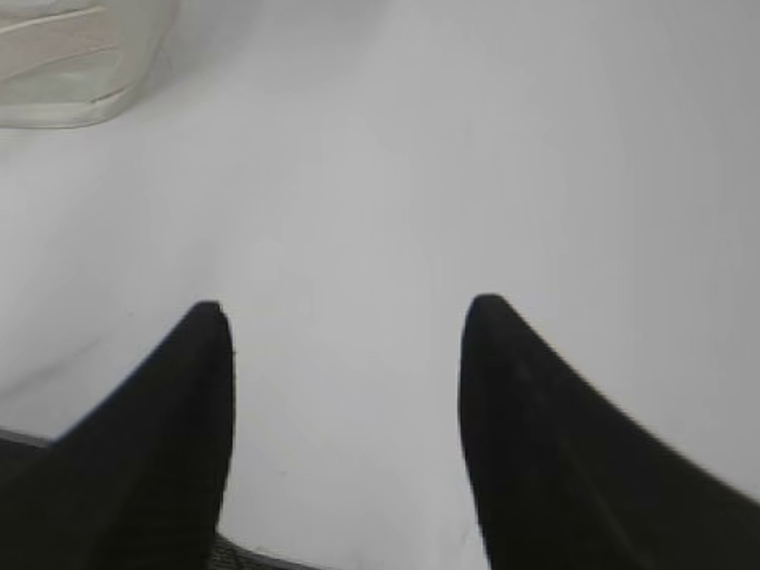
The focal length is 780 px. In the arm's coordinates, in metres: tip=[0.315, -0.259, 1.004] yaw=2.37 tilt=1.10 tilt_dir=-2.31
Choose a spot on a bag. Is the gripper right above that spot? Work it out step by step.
Bag: at (5, 7)
Where the gripper would land: below the picture
Gap right in the picture ≈ -0.172 m
Gap up in the picture ≈ 0.265 m
Picture right, in the arm's axes = (cos(yaw), sin(yaw)) = (cos(2.37), sin(2.37)) = (-0.717, 0.697)
Picture up, in the arm's axes = (-sin(yaw), cos(yaw)) = (-0.697, -0.717)
Move = gap right × picture right + gap up × picture up = -0.172 × (-0.717, 0.697) + 0.265 × (-0.697, -0.717) = (-0.061, -0.310) m
Target = tip + move = (0.315, -0.259) + (-0.061, -0.310) = (0.254, -0.569) m
Distance to move = √((-0.061)² + (-0.310)²) = 0.316 m
Lined up (within 0.02 m)? 0.316 ≥ 0.02, so no
